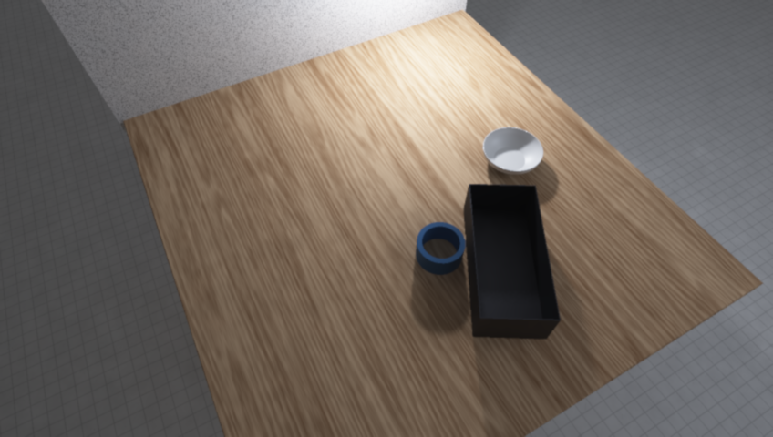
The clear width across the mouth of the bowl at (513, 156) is 13 cm.
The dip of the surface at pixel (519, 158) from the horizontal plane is 1 deg.
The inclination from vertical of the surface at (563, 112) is 90 deg.
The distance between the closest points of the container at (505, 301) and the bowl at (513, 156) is 8 cm.
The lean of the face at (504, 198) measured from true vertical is 0 deg.
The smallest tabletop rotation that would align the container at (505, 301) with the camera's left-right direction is 88 deg.
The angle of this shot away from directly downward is 35 deg.
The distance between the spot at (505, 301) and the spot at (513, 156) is 38 cm.
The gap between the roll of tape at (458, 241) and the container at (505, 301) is 1 cm.
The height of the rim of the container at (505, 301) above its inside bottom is 9 cm.
